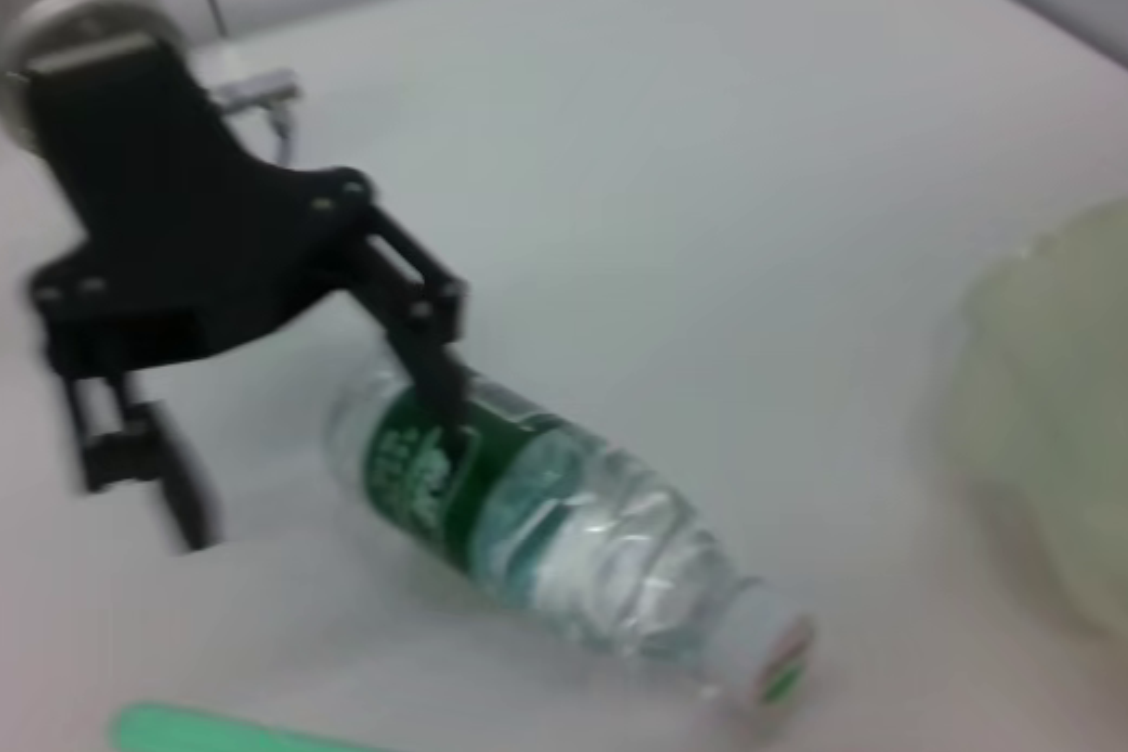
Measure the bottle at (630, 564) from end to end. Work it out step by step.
Real span: about 17.7 cm
Opposite edges: (338, 402), (807, 663)
Span in pixels = sqrt((807 - 338)^2 + (663 - 402)^2) = 537 px
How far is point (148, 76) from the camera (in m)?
0.345
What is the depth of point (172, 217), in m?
0.346
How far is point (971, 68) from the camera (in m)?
0.656
